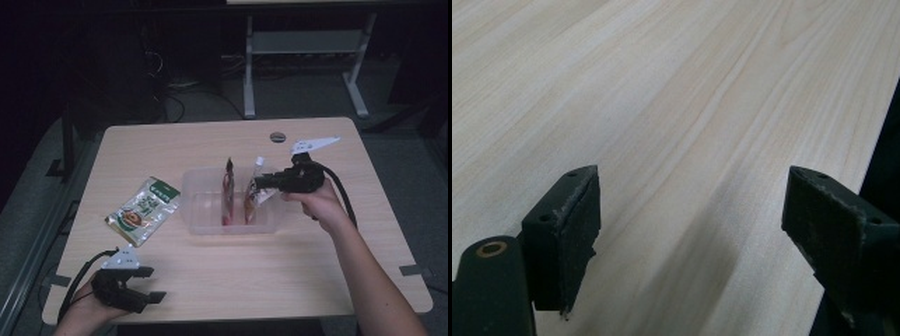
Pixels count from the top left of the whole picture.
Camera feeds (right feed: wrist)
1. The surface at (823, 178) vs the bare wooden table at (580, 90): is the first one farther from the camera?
no
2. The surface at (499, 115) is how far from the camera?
5.0 inches
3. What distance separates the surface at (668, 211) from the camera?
5.0 inches
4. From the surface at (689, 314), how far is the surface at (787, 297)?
1.6 inches
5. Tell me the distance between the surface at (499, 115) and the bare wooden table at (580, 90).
1.4 inches
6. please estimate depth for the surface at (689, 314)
4.5 inches
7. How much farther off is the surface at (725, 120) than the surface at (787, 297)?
1.1 inches
